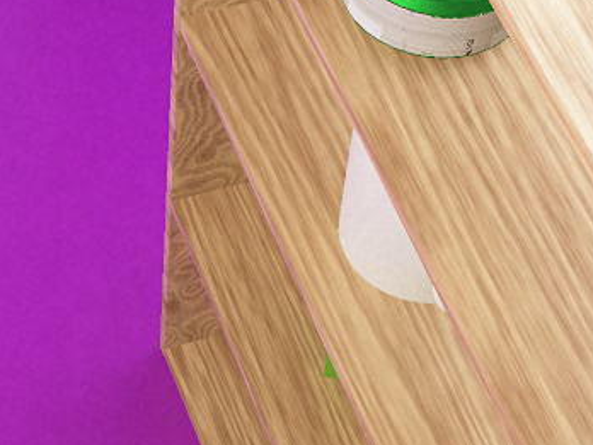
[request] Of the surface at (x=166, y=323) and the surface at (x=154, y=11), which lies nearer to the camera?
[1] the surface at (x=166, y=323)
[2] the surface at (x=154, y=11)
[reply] 1
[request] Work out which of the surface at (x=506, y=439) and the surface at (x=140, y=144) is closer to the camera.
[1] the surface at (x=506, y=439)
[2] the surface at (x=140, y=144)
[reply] 1
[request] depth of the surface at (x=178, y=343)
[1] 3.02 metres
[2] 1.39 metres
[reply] 2
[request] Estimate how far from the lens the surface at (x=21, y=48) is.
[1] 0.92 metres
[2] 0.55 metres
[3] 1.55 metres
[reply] 3
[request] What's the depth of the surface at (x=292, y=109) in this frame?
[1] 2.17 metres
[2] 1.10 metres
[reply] 2
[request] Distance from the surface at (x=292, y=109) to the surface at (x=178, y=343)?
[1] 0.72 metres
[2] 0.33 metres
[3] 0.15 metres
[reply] 2
